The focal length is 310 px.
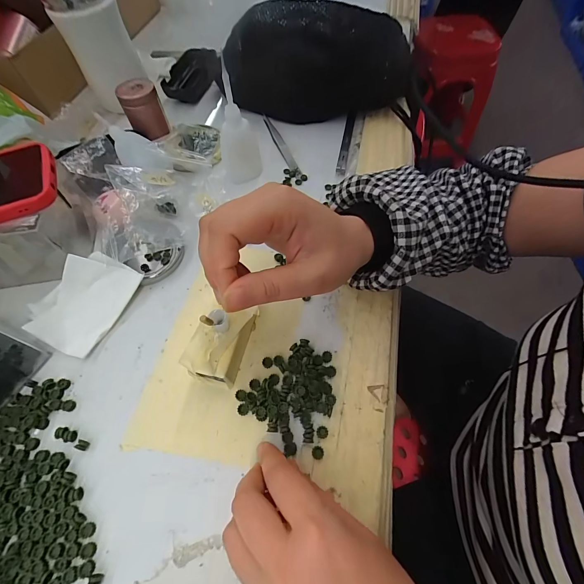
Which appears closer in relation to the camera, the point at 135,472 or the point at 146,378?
the point at 135,472

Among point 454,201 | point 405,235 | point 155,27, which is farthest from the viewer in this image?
point 155,27

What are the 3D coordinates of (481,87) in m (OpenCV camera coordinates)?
(0.753, -0.810, 1.225)

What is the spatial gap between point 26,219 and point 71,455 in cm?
18.9

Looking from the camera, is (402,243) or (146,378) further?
(146,378)

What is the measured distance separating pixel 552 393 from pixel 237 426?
0.727 ft

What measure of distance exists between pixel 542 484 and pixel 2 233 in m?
0.425

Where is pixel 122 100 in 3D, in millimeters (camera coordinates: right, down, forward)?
(-196, -221, 357)

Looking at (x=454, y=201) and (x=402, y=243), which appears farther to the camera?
(x=454, y=201)

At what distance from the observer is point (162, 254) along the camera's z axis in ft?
1.037

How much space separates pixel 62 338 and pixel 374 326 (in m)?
0.276

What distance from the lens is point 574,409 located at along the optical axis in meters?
0.188

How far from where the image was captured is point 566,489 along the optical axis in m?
0.173

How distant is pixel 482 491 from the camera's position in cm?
28.3

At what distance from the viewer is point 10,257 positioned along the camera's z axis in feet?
0.902

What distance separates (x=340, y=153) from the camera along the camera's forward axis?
1.235 feet

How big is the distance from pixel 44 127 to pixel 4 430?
34.0 centimetres

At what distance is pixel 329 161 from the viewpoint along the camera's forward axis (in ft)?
1.235

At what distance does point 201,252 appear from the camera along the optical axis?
18.1cm

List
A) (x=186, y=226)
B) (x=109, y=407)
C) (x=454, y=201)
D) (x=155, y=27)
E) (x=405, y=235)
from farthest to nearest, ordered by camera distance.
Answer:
(x=155, y=27) > (x=186, y=226) > (x=454, y=201) > (x=109, y=407) > (x=405, y=235)

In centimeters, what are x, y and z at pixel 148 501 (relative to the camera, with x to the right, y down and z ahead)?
(-10.2, 14.9, 21.9)

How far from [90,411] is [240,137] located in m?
0.289

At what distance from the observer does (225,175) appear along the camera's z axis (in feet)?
1.186
